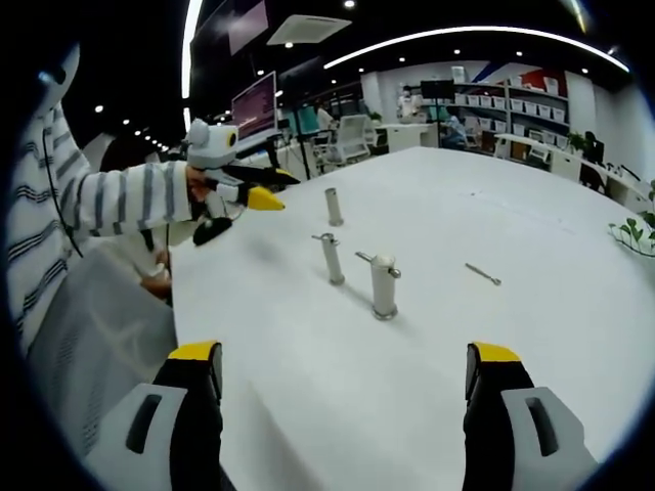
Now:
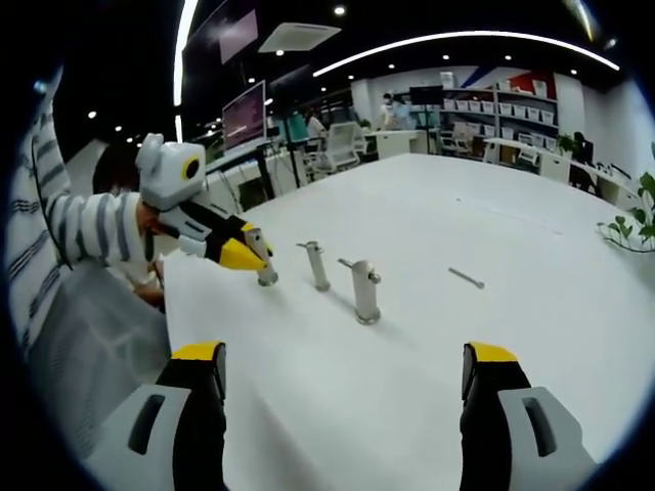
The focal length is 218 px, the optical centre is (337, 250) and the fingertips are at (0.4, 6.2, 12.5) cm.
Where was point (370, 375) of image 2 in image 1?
[385, 373]
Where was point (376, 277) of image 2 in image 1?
[396, 272]
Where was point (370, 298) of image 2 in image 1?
[389, 293]
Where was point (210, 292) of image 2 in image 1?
[220, 284]
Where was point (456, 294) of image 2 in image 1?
[471, 291]
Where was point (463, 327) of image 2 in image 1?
[476, 323]
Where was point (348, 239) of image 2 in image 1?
[362, 232]
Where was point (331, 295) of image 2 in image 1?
[345, 289]
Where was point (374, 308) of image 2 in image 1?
[391, 304]
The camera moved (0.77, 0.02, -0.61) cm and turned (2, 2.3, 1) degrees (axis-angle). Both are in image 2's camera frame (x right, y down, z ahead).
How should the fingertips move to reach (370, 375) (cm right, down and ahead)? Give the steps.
In image 1: (385, 373)
Lens distortion: too large to triangulate
Estimated depth ≈ 15.9 cm
Right of the camera ≈ 2.8 cm
Down from the camera ≈ 10.5 cm
From the fingertips = (right, down, depth) - fingertips = (2.8, 10.5, 15.9) - (0.4, 6.2, 12.5) = (2.4, 4.3, 3.4) cm
Is that point where the fingertips would close? no
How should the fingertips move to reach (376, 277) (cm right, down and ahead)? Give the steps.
In image 1: (396, 272)
Lens distortion: too large to triangulate
Estimated depth ≈ 17.4 cm
Right of the camera = (x - centre x) × depth / focal length = (376 - 337) × 17.4 / 218 = 3.1 cm
Down from the camera = (y - centre y) × depth / focal length = (277 - 250) × 17.4 / 218 = 2.2 cm
From the fingertips = (right, down, depth) - fingertips = (3.1, 2.2, 17.4) - (0.4, 6.2, 12.5) = (2.7, -4.0, 4.9) cm
Is that point where the fingertips would close? no
